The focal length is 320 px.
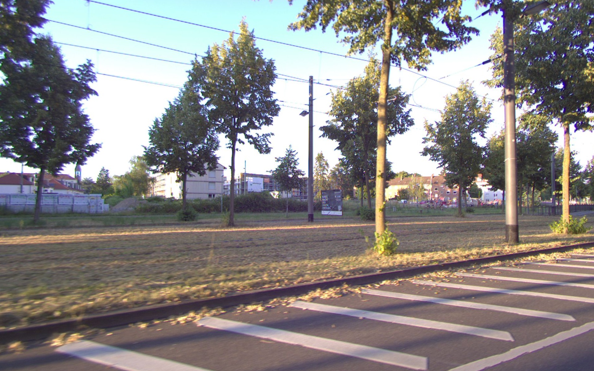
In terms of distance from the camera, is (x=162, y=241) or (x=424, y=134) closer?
(x=162, y=241)

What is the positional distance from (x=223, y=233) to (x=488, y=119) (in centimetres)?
2569

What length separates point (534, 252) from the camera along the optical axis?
8.27 m

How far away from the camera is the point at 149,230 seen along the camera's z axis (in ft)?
45.2

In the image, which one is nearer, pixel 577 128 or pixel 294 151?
pixel 577 128

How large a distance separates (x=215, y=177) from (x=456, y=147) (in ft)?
205

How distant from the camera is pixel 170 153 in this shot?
25.6 m

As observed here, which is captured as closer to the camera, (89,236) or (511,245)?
(511,245)

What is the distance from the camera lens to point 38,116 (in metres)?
21.4

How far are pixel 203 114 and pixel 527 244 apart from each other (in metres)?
14.1

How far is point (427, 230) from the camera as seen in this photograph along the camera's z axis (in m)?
12.8

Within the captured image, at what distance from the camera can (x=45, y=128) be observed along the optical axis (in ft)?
76.5

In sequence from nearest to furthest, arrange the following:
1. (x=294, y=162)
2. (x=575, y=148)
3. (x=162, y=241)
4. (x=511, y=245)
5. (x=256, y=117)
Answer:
(x=511, y=245) < (x=162, y=241) < (x=575, y=148) < (x=256, y=117) < (x=294, y=162)

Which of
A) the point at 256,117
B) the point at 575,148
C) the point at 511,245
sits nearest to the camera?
the point at 511,245

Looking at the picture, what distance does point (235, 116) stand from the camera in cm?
1915

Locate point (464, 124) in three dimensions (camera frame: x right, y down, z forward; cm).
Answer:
(1415, -493, 2726)

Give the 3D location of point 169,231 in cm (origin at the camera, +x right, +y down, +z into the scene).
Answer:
(-500, 174, 1280)

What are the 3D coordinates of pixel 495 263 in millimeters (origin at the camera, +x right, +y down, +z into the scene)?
(4385, 1643, 7068)

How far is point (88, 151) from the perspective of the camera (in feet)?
79.7

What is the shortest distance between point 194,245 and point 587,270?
897cm

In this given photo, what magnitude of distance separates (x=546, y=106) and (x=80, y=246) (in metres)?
15.5

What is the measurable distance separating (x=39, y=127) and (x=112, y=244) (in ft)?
64.8

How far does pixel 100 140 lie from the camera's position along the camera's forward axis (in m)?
25.3
